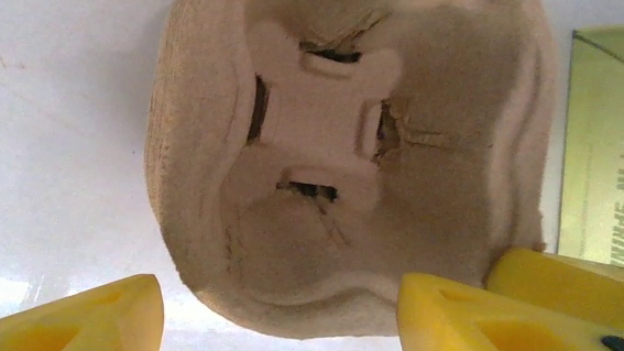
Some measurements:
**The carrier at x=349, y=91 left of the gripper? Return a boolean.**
False

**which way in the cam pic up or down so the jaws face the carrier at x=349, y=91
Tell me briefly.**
Up from the camera's view.

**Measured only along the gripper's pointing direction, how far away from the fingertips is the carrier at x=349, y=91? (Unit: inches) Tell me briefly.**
Approx. 3 inches.

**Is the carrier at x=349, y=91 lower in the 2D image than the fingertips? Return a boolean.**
False.

